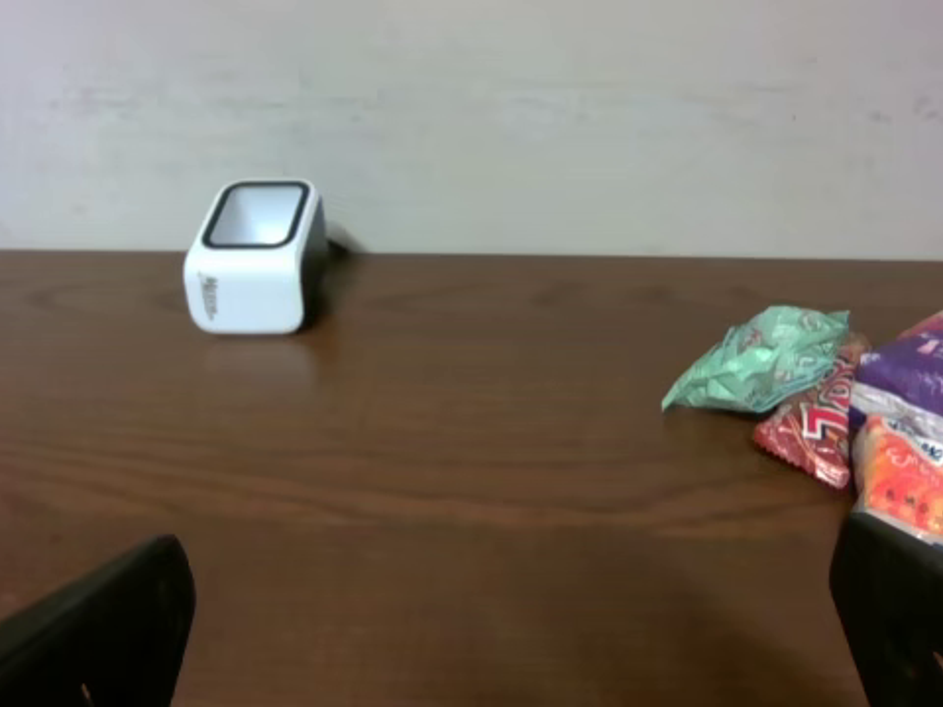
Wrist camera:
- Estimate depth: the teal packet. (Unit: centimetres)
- It's roughly 37.2 centimetres from the lens.
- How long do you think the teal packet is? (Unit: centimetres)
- Approximately 11.4 centimetres.
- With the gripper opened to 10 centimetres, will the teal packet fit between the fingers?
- yes
